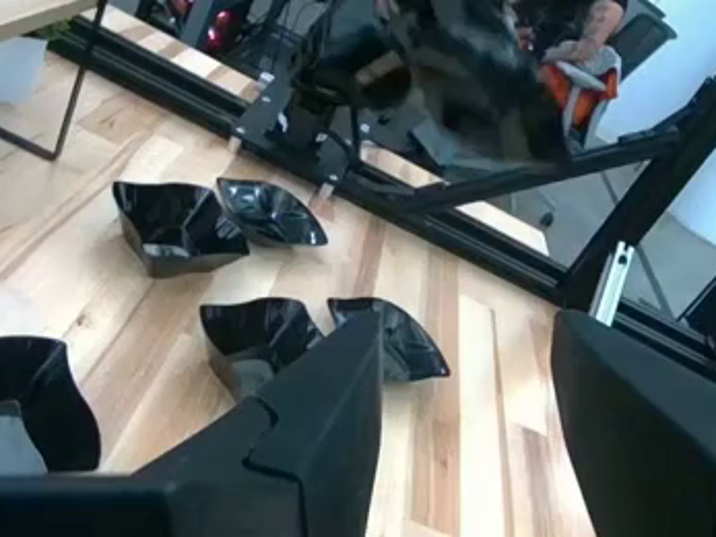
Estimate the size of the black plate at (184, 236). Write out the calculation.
True size ~ 7.9 cm
Edges: (125, 232), (225, 218)
Size in pixels = sqrt((225 - 125)**2 + (232 - 218)**2) = 101 px
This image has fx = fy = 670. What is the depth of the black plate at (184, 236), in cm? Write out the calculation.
Distance = focal length * true size / size in pixels = 670 * 7.9 / 101 = 52.4 cm
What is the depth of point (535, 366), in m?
0.65
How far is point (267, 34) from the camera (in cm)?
272.6
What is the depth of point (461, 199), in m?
0.73
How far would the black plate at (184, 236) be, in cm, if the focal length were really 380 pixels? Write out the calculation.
Distance = focal length * true size / size in pixels = 380 * 7.9 / 101 = 29.7 cm
